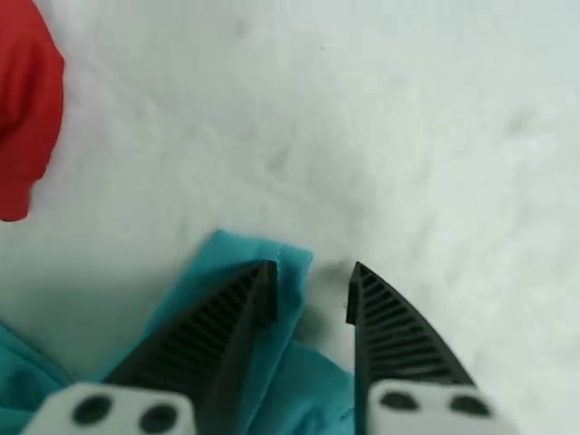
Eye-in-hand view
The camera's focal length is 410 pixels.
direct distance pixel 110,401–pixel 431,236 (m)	0.09
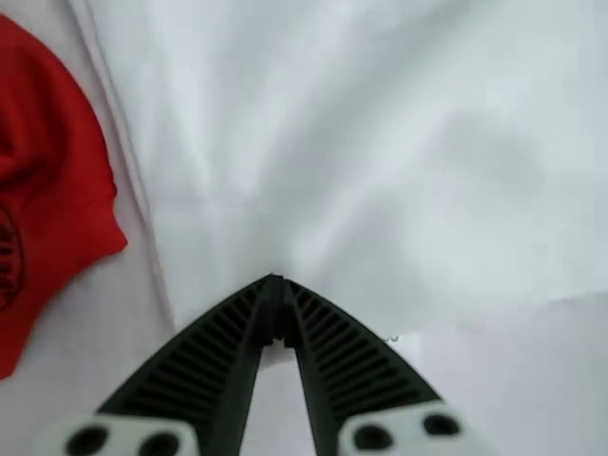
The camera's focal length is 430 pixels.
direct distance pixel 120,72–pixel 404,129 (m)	0.08
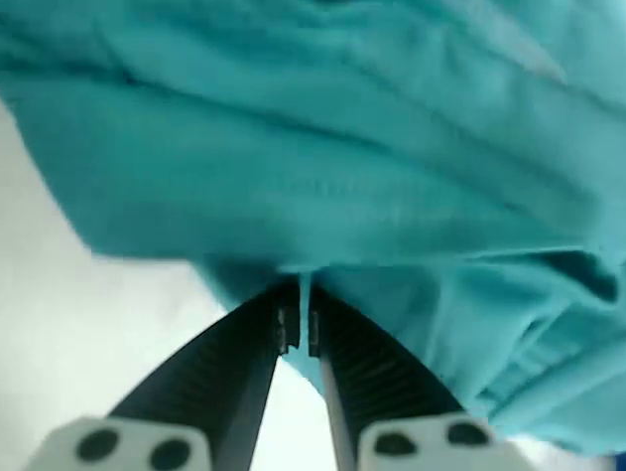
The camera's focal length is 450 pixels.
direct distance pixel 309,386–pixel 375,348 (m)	0.06
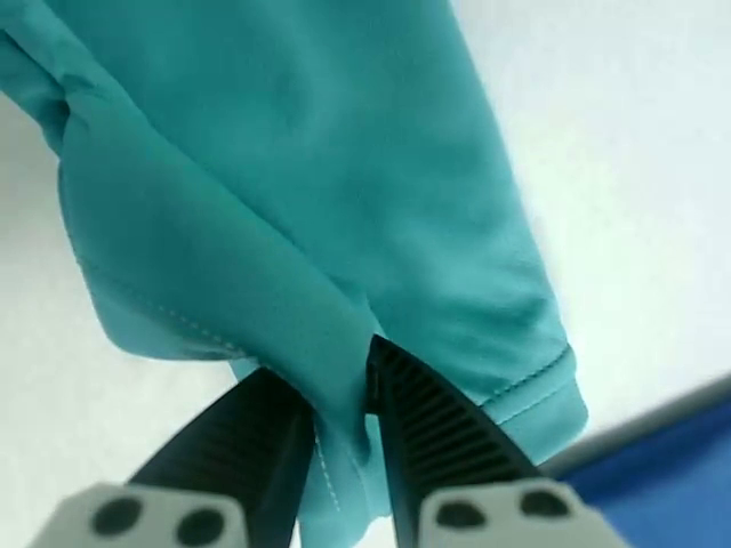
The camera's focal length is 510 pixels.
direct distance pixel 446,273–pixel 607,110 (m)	0.07
